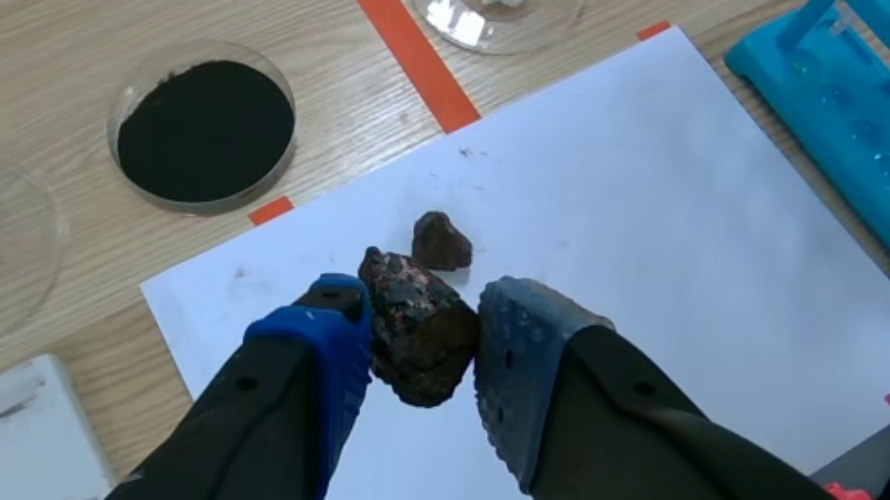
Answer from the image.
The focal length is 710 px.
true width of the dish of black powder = 3.1 in.
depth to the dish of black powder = 13.0 in.
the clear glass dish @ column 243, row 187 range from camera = 12.6 in.
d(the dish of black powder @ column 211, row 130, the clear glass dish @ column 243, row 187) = 1.4 in.
